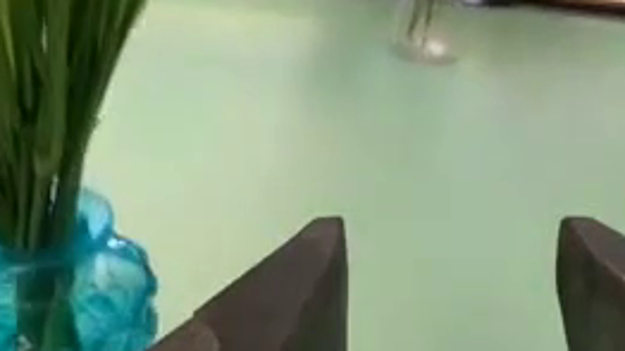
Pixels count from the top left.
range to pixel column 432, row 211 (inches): 17.0
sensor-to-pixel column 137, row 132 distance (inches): 18.9
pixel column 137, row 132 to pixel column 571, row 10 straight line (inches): 18.1
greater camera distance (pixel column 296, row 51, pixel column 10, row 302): pixel column 296, row 51
